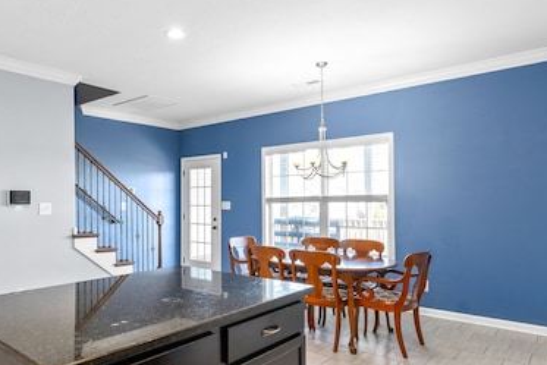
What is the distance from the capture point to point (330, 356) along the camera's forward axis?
3.59m

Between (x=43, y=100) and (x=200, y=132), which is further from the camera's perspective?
(x=200, y=132)

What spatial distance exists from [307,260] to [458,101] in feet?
8.41

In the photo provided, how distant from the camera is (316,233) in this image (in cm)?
597

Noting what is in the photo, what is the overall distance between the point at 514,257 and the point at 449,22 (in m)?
2.42

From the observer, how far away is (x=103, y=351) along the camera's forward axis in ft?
3.53

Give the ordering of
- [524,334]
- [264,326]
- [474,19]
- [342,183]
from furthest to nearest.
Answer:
[342,183] > [524,334] > [474,19] > [264,326]

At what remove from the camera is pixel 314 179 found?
6.00 m

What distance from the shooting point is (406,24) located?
3.69 meters

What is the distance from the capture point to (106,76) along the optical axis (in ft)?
15.0

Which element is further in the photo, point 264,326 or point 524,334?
point 524,334

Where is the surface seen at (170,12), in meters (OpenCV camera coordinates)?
(-0.79, -1.29, 3.15)

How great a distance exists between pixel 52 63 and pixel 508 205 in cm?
483

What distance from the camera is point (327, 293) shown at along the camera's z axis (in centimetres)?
392

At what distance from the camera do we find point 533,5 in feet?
11.5

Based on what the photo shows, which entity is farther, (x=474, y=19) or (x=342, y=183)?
(x=342, y=183)

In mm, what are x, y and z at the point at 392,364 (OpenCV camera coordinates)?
(910, 1446, 3487)

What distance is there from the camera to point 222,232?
22.6 feet

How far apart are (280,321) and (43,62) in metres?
3.67

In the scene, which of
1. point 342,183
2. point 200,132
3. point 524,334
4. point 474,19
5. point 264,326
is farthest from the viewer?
point 200,132

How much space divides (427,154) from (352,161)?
916mm

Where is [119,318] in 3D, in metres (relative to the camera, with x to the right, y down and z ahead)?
(-0.54, 0.48, 1.38)

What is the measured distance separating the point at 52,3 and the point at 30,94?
4.96 feet
